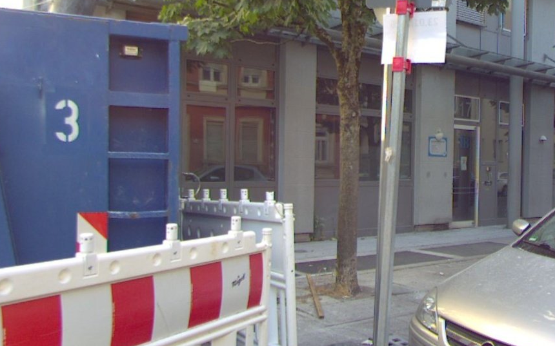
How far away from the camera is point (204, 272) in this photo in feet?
26.0

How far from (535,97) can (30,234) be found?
14367mm

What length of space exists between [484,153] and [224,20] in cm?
1324

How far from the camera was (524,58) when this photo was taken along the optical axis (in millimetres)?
13364

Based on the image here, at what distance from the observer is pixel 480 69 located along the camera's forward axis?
1385cm

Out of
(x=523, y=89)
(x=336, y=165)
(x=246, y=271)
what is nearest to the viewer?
(x=246, y=271)

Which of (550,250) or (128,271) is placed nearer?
(550,250)

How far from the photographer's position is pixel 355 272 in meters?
8.11

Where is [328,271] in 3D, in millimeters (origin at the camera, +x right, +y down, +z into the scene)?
(548, 988, 6674)

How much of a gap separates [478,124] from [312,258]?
22.0ft

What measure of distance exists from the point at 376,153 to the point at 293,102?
227cm

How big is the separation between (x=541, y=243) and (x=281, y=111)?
760cm

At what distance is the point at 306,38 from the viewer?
11.1 meters

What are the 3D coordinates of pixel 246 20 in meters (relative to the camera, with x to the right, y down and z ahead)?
(-0.27, -1.41, 6.26)

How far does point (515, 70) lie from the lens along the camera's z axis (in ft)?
43.2

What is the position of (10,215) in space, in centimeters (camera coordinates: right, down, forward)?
(-127, 20, 333)

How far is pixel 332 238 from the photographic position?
11735 mm

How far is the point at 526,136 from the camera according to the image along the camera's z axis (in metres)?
15.4

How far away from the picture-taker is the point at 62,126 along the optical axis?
3413 mm

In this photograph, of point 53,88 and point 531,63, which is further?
point 531,63

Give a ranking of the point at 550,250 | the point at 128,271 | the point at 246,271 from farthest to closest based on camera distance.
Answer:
the point at 246,271
the point at 128,271
the point at 550,250

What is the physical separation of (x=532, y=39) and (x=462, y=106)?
2.55 m

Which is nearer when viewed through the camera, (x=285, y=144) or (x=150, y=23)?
(x=150, y=23)
